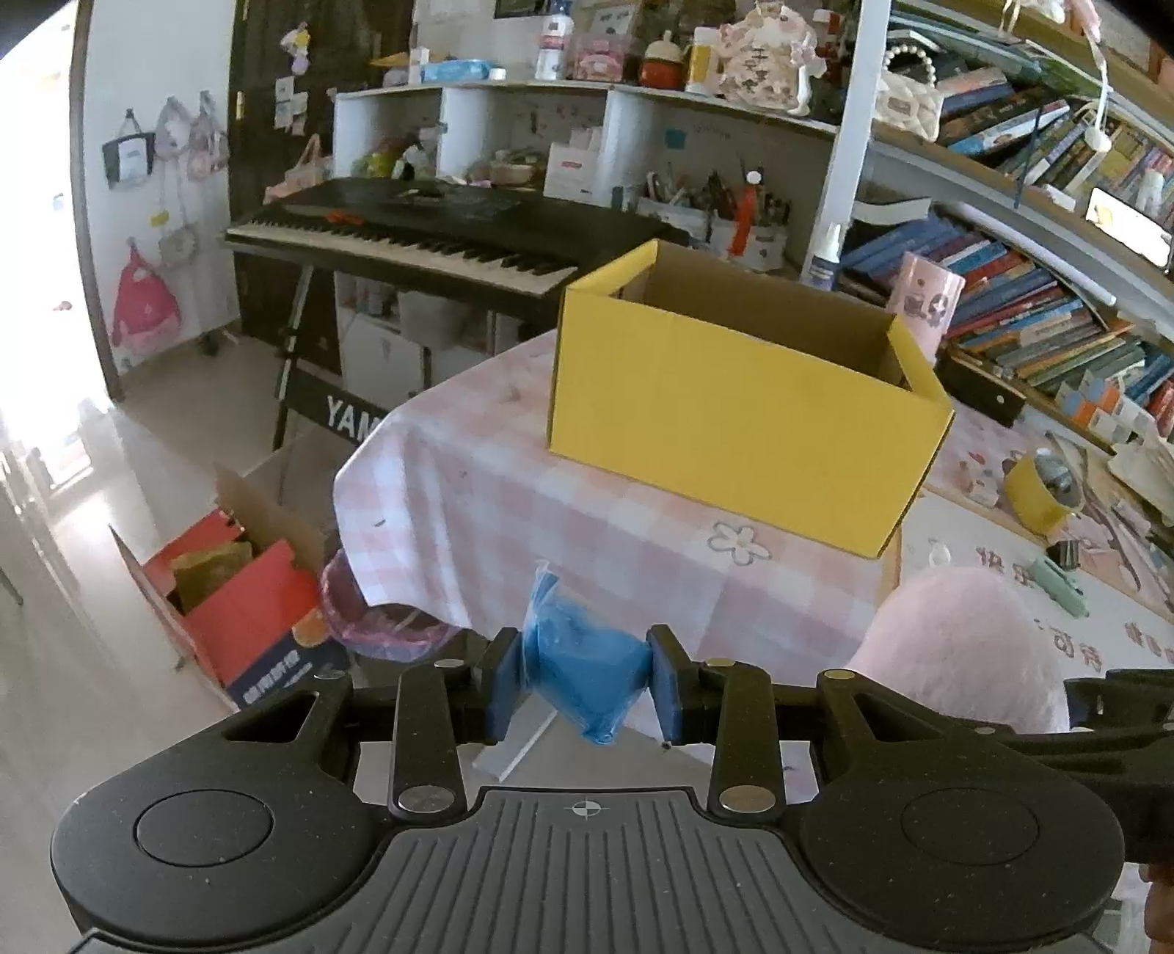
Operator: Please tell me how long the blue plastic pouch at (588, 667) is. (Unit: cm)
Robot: 3.6
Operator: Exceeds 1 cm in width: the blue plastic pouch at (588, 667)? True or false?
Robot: true
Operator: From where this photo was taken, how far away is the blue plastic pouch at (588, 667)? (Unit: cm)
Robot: 13.4
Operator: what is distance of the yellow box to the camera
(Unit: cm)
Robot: 29.3
